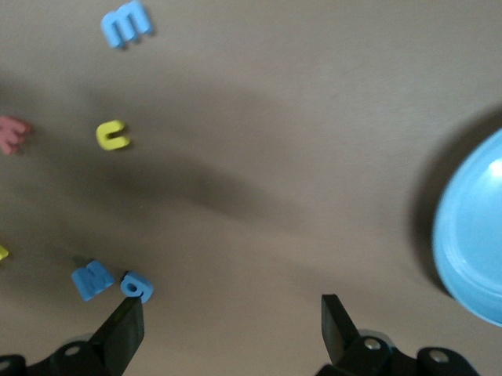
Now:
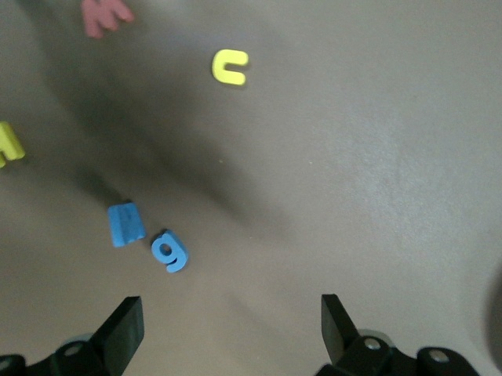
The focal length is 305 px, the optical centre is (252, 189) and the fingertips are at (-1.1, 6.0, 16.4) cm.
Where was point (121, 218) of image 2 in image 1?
[85, 277]
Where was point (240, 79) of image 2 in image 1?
[122, 142]
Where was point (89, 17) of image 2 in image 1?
[1, 141]
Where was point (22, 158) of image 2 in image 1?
[7, 256]
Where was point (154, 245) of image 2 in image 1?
[122, 286]
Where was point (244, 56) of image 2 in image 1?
[117, 124]
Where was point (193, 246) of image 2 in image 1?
[155, 278]
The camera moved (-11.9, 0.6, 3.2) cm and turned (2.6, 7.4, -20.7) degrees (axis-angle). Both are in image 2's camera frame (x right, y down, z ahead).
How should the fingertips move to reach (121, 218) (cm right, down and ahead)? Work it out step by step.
Same point in image 1: (85, 277)
Lens distortion: small
Corrected for the turn = (85, 277) rotated by (-2.6, -7.4, 20.7) degrees = (2, 221)
Shift in x = 2 - 121 = -119 px
Pixels from centre = 2 - 252 = -250 px
Depth = (focal length * move right - pixels from centre * move ahead) / shift = (305 * (-11.9) - (-250) * 3.2) / (-119) = (-3629.5 - (-800)) / (-119) = -2829.5 / (-119) = 23.8 cm
Right of the camera = (x - centre x) * depth / focal length = (121 - 252) * 23.8 / 305 = -10.2 cm
Down from the camera = (y - centre y) * depth / focal length = (218 - 189) * 23.8 / 305 = 2.3 cm
Offset = (right, down, depth) - fingertips = (-10.2, 2.3, 23.8) - (-1.1, 6.0, 16.4) = (-9.1, -3.7, 7.4) cm
Between the fingers? no
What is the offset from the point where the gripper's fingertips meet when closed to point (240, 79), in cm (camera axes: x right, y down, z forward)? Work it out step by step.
Same point in image 1: (122, 142)
Lens distortion: small
Corrected for the turn = (122, 142) rotated by (-2.6, -7.4, 20.7) degrees = (99, 101)
Shift in x = 99 - 240 = -141 px
Pixels from centre = 99 - 252 = -153 px
Depth = (focal length * move right - pixels from centre * move ahead) / shift = (305 * (-11.9) - (-153) * 3.2) / (-141) = (-3629.5 - (-489.6)) / (-141) = -3139.9 / (-141) = 22.3 cm
Right of the camera = (x - centre x) * depth / focal length = (240 - 252) * 22.3 / 305 = -0.9 cm
Down from the camera = (y - centre y) * depth / focal length = (79 - 189) * 22.3 / 305 = -8.0 cm
Offset = (right, down, depth) - fingertips = (-0.9, -8.0, 22.3) - (-1.1, 6.0, 16.4) = (0.2, -14.0, 5.9) cm
Between the fingers? no
